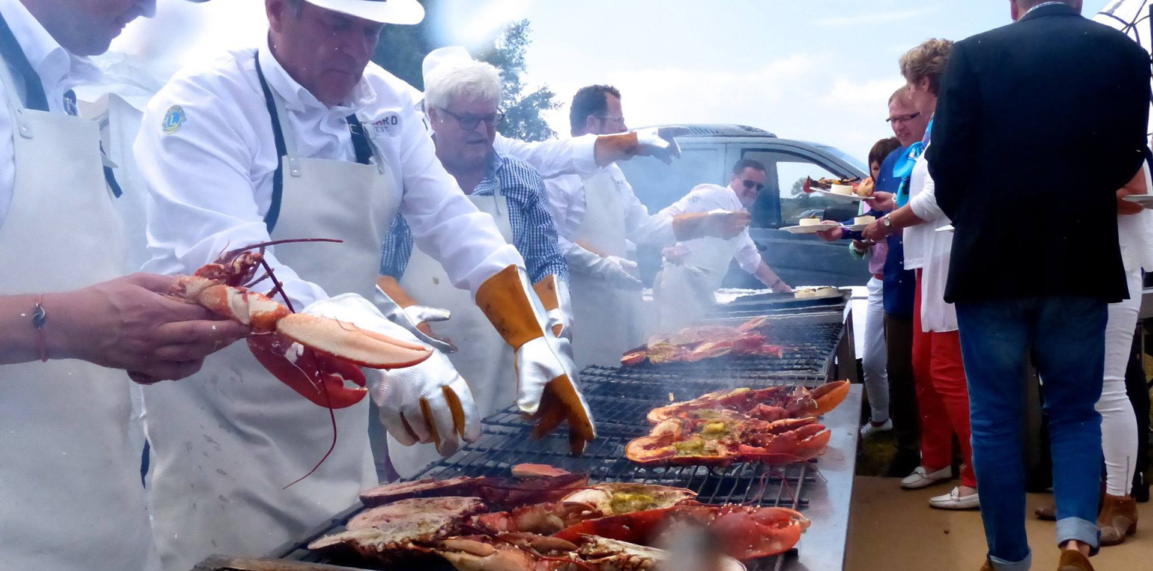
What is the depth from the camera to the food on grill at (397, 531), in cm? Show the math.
Edge pixels: (308, 548), (486, 508)
Physical size parallel to the image plane ~ 38.9 cm
Size in pixels = sqrt((486 - 308)**2 + (548 - 508)**2) = 182 px
Focal length ~ 800 px
Distance from the camera = focal length * physical size / size in pixels = 800 * 38.9 / 182 = 171.0 cm
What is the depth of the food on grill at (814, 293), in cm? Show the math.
Edge pixels: (794, 294), (839, 291)
Physical size parallel to the image plane ~ 34.7 cm
Size in pixels = sqrt((839 - 794)**2 + (294 - 291)**2) = 45 px
Distance from the camera = focal length * physical size / size in pixels = 800 * 34.7 / 45 = 616.9 cm
